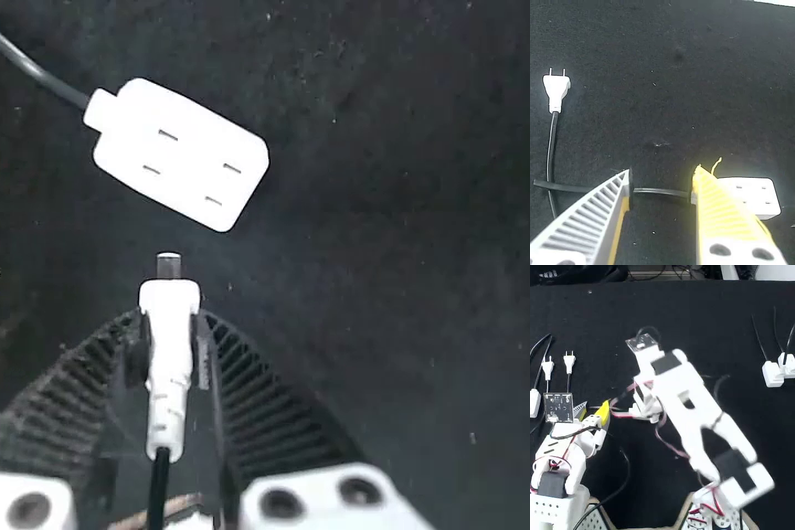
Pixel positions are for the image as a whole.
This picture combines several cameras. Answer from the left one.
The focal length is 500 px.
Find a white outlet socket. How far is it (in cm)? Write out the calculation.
Pixel: (179, 170)
Edge pixels: (87, 104), (252, 192)
Size in pixels = sqrt((252 - 87)^2 + (192 - 104)^2) = 187 px
Physical size ≈ 5.7 cm
Depth = focal length * physical size / size in pixels = 500 * 5.7 / 187 = 15.2 cm
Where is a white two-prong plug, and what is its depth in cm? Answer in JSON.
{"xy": [166, 363], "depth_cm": 11.5}
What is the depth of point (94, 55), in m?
0.16
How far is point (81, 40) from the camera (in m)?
0.15
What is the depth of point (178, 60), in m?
0.16
